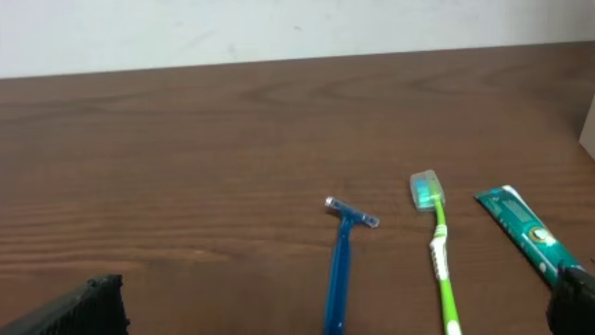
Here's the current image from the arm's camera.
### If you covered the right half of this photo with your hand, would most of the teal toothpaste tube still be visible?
No

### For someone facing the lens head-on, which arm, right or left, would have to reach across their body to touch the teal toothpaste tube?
Right

